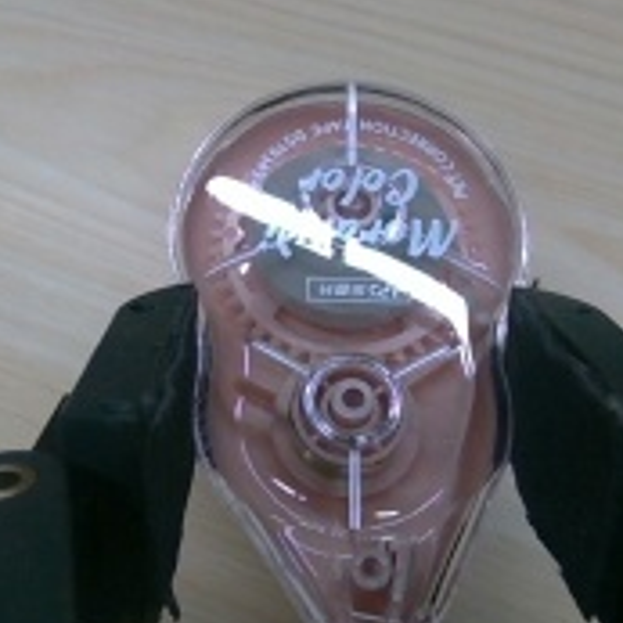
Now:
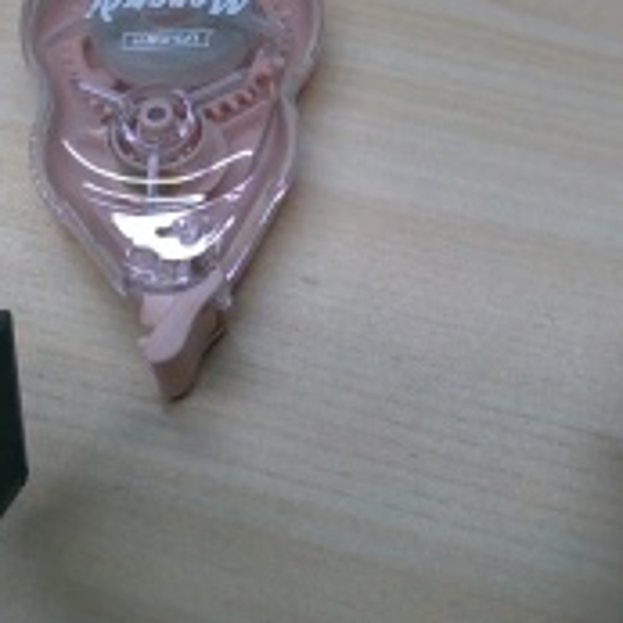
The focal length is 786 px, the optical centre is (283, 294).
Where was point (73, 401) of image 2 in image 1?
out of view
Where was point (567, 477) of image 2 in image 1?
out of view
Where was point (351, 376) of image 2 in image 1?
out of view
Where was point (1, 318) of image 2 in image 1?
on the gripper
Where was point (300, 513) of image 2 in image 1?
out of view
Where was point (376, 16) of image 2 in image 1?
hidden
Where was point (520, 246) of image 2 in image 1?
out of view
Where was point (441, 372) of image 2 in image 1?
out of view
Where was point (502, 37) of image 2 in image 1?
out of view
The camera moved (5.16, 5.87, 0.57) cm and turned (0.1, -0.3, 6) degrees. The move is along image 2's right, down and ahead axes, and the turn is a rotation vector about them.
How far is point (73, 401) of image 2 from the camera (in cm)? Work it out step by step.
In image 1: out of view, so can't triangulate
Depth by eye ≈ 11.1 cm
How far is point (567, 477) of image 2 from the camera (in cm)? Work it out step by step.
In image 1: out of view, so can't triangulate
Depth by eye ≈ 10.4 cm
